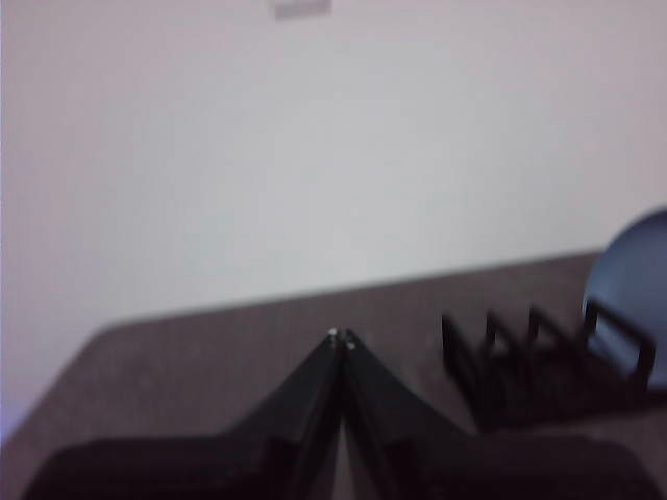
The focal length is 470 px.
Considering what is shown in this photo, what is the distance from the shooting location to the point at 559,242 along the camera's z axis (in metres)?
0.873

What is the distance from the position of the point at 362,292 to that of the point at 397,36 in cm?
40.9

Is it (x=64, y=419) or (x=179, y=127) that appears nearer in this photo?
(x=64, y=419)

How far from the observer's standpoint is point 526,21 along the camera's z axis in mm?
749

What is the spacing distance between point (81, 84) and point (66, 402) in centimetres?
45.7

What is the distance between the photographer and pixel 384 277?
2.761 feet

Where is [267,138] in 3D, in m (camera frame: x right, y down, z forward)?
(-0.118, -0.181, 0.757)

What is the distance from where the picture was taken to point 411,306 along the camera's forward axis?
72.5 cm

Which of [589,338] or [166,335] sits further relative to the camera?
[166,335]

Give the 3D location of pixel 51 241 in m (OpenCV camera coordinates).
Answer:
(-0.462, -0.015, 0.760)

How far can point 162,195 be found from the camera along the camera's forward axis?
760 mm

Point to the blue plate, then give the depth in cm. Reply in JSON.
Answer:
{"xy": [630, 302], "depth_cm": 53.6}

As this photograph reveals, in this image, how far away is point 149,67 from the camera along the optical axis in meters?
0.716

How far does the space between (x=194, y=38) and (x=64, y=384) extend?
20.67 inches

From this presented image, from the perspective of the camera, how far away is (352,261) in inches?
32.55

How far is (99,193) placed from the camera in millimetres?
750

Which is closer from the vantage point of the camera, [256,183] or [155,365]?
[155,365]

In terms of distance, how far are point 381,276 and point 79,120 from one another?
0.543 metres
